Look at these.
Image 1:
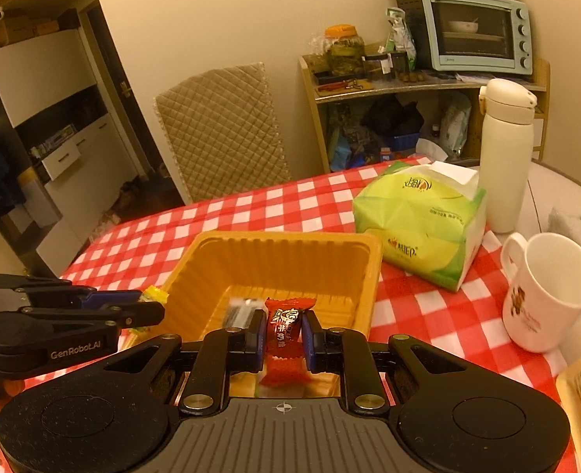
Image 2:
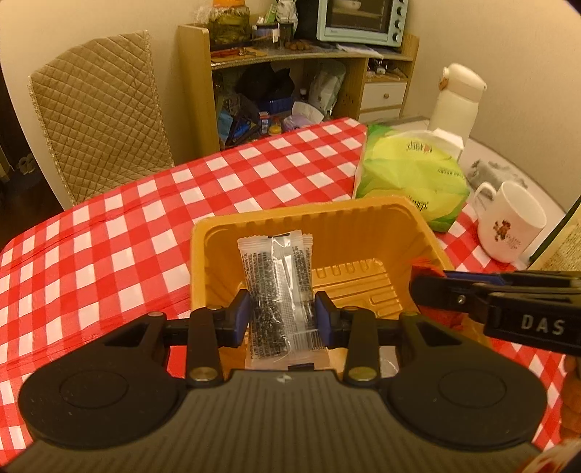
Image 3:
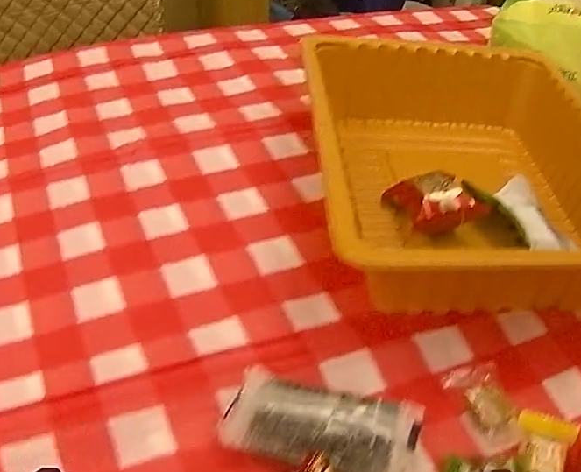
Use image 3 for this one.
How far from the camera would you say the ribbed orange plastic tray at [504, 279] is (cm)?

about 34.3 centimetres

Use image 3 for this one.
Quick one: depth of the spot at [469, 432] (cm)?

about 30.9 centimetres

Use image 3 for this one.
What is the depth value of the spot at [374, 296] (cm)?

about 36.0 centimetres

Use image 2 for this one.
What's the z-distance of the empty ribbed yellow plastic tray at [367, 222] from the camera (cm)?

about 25.7 centimetres

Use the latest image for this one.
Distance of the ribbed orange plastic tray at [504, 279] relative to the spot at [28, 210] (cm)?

about 31.4 centimetres

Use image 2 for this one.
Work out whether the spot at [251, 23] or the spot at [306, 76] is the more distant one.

the spot at [306, 76]

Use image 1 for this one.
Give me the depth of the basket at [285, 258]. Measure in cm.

about 31.3 centimetres

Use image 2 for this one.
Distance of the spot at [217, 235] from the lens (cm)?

about 22.7 centimetres

